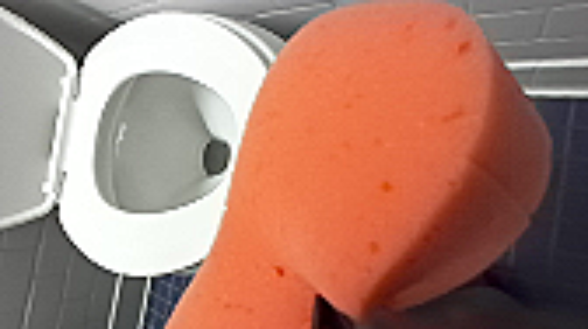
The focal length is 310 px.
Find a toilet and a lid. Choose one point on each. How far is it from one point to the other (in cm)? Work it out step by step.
Toilet: at (120, 127), depth ≈ 55.0 cm
Lid: at (36, 64), depth ≈ 51.2 cm
Gap in the image plane ≈ 15.9 cm
Depth gap = 55.0 - 51.2 = 3.8 cm
Distance = √(gap in the image plane² + depth gap²) = √(15.9² + 3.8²) = 16.3 cm
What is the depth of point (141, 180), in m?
0.592
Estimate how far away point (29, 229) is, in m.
0.756
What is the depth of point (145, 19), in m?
0.450
